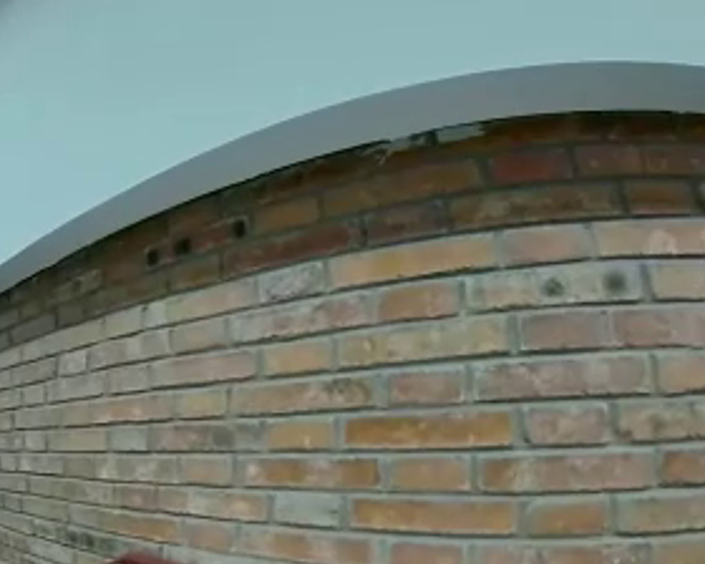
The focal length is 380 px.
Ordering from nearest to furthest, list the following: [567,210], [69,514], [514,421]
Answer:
[514,421]
[567,210]
[69,514]

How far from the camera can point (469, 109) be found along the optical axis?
49.9 centimetres

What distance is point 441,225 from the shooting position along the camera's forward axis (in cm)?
54.3

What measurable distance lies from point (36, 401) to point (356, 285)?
0.80 meters

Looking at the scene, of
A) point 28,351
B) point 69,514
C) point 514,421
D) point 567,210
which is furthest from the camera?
point 28,351

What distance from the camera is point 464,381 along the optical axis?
0.48 m

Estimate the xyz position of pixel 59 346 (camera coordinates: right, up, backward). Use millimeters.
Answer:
(-649, -105, -691)

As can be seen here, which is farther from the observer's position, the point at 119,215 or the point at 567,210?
the point at 119,215

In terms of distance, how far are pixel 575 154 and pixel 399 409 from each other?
42.3 cm

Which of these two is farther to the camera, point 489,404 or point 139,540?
point 139,540

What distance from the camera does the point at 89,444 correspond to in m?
0.60

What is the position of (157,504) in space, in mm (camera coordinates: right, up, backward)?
(-342, -382, -530)

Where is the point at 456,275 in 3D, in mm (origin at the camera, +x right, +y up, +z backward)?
(137, 11, -521)

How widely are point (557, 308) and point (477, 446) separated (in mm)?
202

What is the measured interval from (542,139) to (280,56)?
360 millimetres

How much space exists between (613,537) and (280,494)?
46.2 cm

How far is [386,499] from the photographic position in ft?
1.50

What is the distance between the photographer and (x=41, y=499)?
606mm

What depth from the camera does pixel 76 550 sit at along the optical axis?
546mm

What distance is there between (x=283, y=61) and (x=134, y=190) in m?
0.28

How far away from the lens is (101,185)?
55.0cm

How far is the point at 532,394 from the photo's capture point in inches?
17.94

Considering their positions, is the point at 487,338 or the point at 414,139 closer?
the point at 487,338
